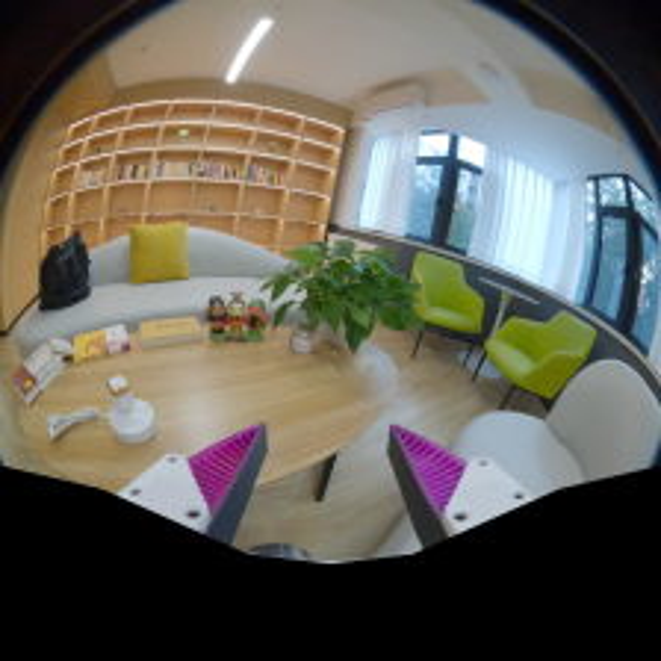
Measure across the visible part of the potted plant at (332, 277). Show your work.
Real size: about 35.9 cm
Edge pixels: (295, 248), (400, 329)
Size in the image = sqrt((400 - 295)^2 + (329 - 248)^2) = 133 px
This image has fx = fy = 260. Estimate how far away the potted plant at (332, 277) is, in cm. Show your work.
Distance from the camera = focal length * real size / size in the image = 260 * 35.9 / 133 = 70.2 cm
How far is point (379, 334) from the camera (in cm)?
237.2
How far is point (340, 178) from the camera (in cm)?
309.2
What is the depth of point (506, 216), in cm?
221.4
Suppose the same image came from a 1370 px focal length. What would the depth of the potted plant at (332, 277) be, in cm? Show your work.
Distance from the camera = focal length * real size / size in the image = 1370 * 35.9 / 133 = 369.8 cm
